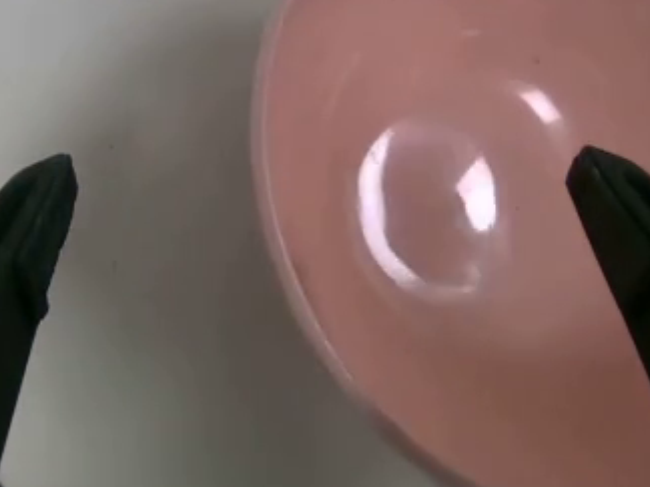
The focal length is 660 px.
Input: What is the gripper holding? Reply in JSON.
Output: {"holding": null}
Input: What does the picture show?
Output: A shiny pink bowl sits on a plain pale surface, with a dark gripper finger at each side of the view.
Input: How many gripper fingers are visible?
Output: Two fingers
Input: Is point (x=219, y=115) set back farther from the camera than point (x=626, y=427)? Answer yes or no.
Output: Yes.
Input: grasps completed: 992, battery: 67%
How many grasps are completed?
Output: 992 grasps
